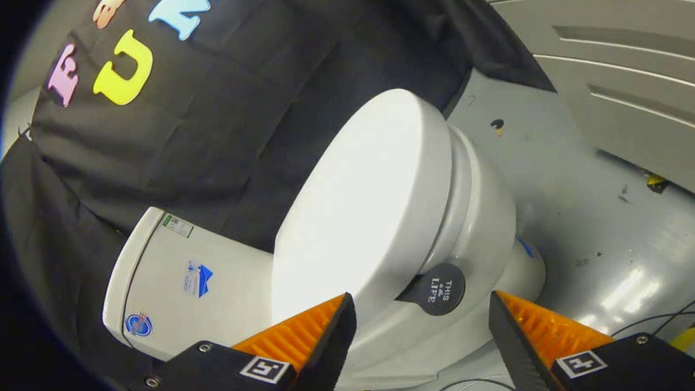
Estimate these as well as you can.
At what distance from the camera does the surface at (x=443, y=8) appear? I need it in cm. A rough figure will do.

87

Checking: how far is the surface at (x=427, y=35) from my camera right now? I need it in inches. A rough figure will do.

39

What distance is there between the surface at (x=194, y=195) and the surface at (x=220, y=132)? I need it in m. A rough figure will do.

0.32

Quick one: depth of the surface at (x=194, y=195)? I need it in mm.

1109

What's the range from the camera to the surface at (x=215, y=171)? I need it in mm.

1091

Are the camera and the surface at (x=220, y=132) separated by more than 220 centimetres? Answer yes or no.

no

